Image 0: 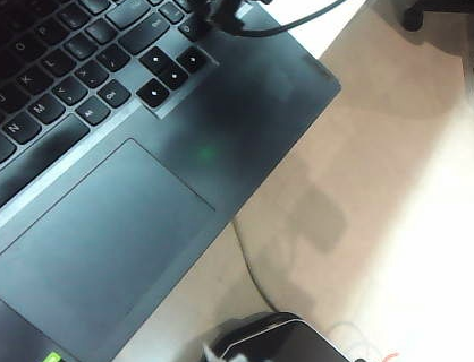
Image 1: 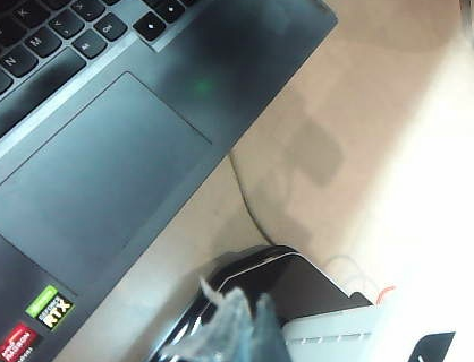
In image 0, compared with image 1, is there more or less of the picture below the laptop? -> Less
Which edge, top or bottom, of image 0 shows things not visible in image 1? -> Top
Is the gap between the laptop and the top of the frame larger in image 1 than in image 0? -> No
